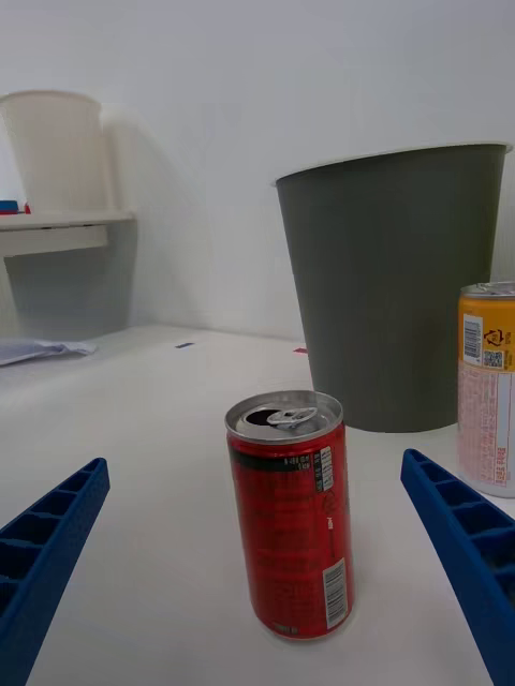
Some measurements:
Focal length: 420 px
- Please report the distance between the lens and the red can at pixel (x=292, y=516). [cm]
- 16.8 cm
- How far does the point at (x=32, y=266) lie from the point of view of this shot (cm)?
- 128.4 cm
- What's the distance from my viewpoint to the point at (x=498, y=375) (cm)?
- 24.8 cm
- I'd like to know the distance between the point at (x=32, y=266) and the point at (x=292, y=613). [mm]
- 1356 mm
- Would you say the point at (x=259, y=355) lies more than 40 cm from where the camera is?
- Yes
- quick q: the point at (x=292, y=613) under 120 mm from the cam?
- No
